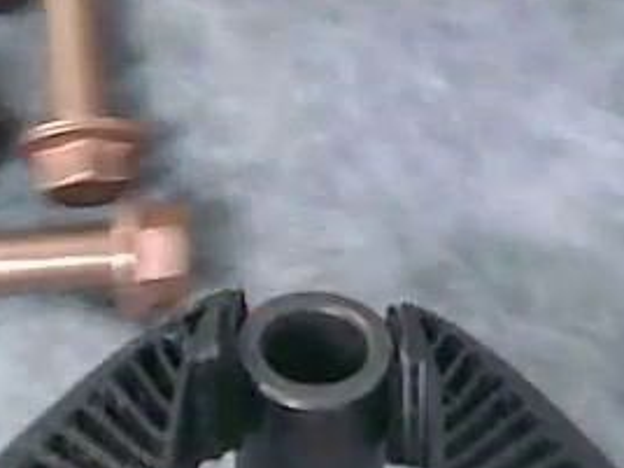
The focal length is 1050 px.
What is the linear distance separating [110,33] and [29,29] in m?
0.02

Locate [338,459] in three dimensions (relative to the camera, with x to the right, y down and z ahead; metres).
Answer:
(0.003, 0.025, 0.122)

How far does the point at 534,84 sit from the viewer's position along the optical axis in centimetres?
18.6

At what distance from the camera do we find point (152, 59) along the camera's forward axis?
18.9cm

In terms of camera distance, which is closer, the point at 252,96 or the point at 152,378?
the point at 152,378

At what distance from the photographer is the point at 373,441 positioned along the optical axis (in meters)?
0.12

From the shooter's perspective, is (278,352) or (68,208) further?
(68,208)

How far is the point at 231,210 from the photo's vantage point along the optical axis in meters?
0.18

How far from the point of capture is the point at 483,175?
0.599ft

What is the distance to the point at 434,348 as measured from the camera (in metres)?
0.12

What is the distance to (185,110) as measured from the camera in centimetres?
18.7

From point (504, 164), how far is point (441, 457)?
0.286 ft

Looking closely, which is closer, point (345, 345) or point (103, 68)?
point (345, 345)

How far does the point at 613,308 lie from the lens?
177mm

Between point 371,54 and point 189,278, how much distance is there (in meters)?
0.05

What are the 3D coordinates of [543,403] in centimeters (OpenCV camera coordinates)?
(2.4, 1.7, 10.9)

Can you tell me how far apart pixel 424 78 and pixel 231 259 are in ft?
0.15
